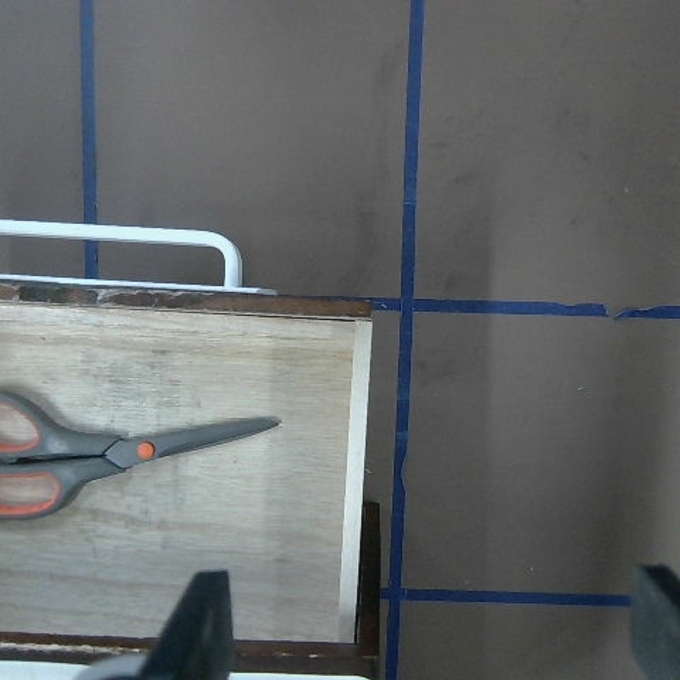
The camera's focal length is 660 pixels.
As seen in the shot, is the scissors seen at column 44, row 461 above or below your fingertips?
above

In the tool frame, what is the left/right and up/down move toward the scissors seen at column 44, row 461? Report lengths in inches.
8.3 inches left and 1.4 inches down

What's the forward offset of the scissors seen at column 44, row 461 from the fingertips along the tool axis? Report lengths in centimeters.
about 22.8 centimeters

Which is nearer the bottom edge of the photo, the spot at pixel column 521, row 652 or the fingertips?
the spot at pixel column 521, row 652

